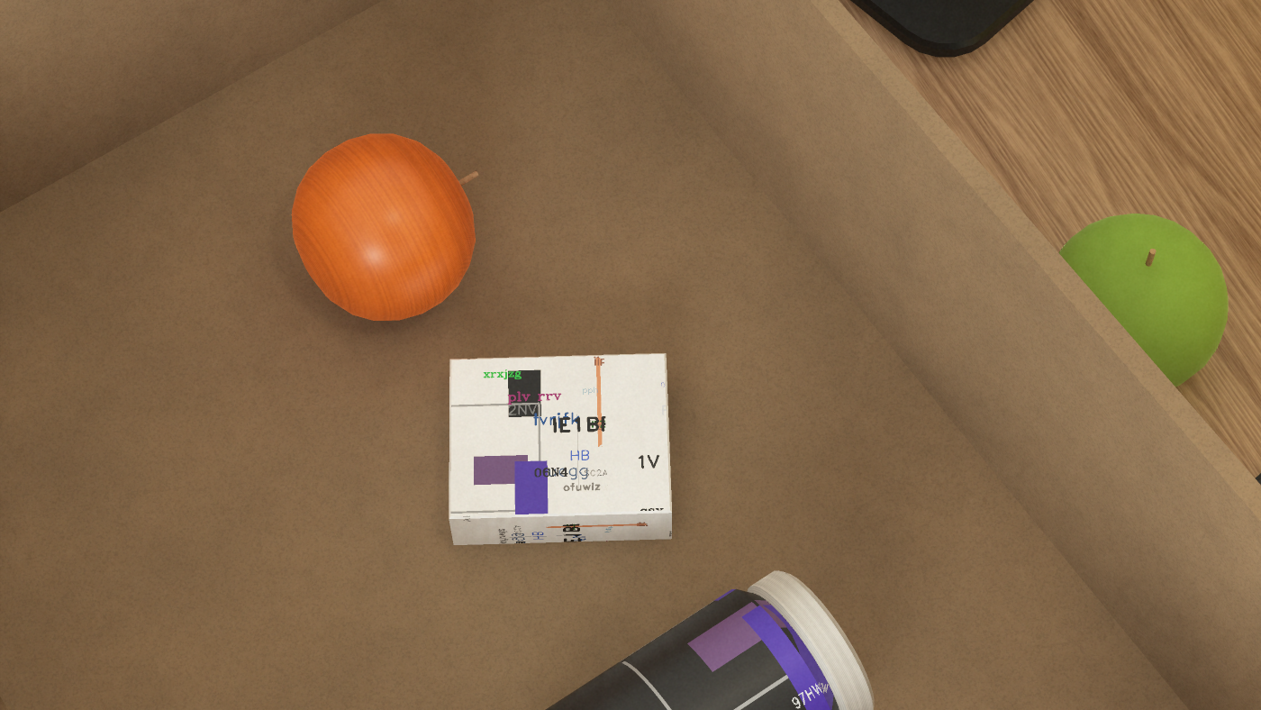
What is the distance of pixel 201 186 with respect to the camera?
1128 millimetres

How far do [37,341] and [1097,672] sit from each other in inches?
18.10

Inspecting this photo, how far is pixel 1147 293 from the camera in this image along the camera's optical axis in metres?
1.028

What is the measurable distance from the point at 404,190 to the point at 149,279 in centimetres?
13.8

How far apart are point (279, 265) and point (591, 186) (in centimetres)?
13.9

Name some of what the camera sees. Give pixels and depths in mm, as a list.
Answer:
- box (559, 449): 1038 mm

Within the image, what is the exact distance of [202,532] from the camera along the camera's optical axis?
1053 millimetres

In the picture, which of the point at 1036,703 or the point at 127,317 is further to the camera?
the point at 127,317

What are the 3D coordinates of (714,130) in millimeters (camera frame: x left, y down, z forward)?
(-37, -99, 1136)

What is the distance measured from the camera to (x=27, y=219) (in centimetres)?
112.1

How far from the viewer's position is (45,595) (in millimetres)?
1041

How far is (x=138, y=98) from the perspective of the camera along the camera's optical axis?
111.8 cm

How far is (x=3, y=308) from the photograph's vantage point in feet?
3.612

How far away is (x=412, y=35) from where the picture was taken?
1.162 metres

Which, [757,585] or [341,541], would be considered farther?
[341,541]

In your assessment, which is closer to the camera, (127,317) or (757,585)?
(757,585)

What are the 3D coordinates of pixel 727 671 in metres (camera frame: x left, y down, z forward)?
(-0.035, 0.116, 0.947)

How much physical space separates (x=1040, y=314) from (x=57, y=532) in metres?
0.409
